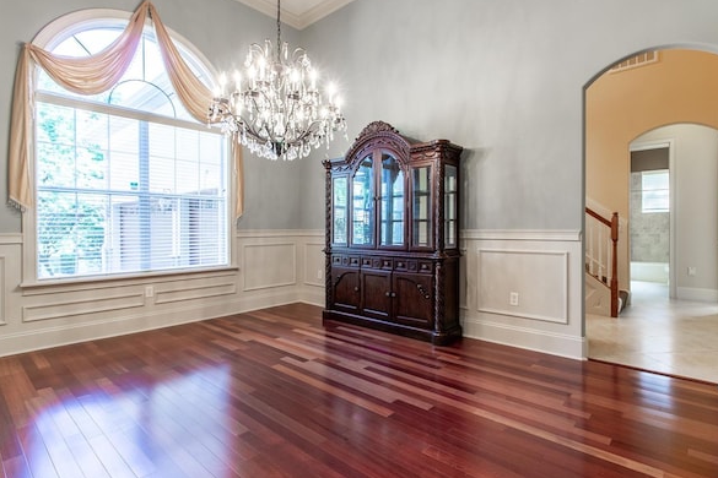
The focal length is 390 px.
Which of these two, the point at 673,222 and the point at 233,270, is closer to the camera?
the point at 233,270

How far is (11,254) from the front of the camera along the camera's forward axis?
3550mm

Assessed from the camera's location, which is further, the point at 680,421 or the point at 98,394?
the point at 98,394

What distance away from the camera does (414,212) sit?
3.96 m

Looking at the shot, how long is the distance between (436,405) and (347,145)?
3653mm

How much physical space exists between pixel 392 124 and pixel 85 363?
3.84m

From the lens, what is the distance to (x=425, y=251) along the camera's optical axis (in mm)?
3845

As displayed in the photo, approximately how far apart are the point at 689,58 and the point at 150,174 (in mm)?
7201

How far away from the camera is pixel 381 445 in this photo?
202 centimetres

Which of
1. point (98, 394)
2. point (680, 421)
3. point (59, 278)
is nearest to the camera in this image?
point (680, 421)

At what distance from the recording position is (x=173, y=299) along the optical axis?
4639 millimetres

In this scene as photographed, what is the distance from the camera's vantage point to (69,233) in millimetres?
3906

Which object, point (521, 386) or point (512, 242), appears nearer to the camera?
point (521, 386)

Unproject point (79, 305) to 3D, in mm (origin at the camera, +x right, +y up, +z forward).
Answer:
(-2772, -664, 3960)

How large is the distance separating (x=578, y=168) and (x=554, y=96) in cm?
70

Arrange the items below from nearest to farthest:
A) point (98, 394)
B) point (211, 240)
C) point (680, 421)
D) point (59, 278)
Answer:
point (680, 421) → point (98, 394) → point (59, 278) → point (211, 240)

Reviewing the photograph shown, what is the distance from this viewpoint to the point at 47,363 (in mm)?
3330

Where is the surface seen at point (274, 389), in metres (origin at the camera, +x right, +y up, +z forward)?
(-0.59, -1.05, 2.74)

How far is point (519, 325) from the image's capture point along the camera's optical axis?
12.1ft

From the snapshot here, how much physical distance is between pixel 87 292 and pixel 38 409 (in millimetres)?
1785

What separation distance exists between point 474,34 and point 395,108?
3.70 feet

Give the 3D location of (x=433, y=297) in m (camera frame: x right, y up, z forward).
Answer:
(0.73, -0.57, 3.81)

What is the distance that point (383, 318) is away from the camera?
423cm
